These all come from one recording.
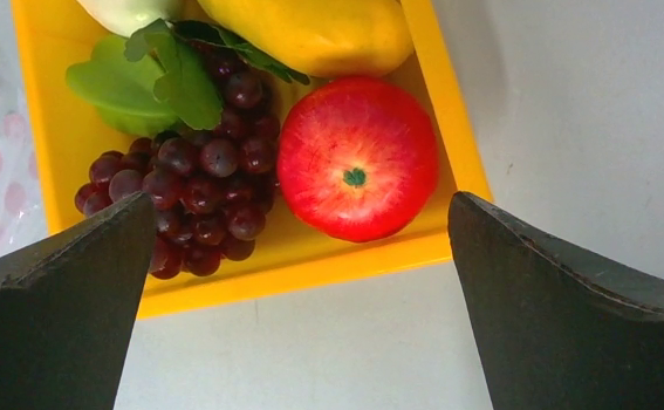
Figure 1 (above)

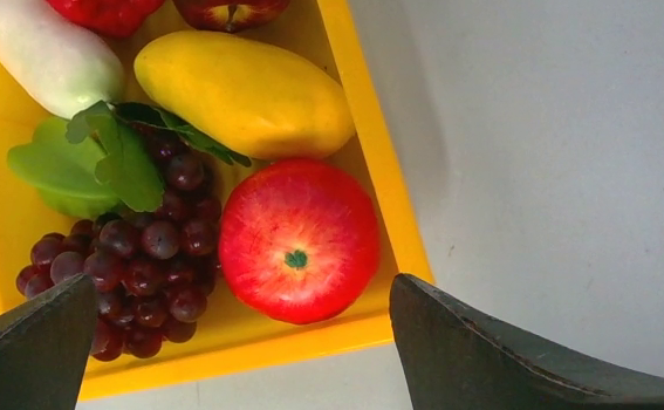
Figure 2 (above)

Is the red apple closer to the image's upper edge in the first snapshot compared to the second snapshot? yes
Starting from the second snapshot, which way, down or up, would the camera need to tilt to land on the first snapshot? down
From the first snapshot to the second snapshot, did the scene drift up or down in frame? down
